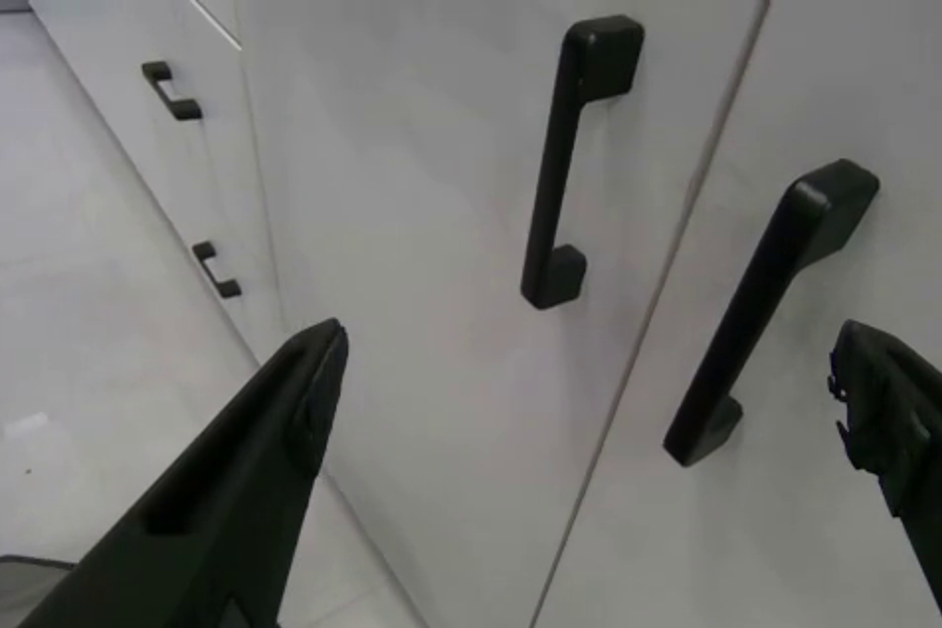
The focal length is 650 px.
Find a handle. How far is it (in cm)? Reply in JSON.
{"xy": [824, 205], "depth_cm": 12.3}
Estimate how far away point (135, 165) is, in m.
1.09
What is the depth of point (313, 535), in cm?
76.6
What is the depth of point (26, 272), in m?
1.00
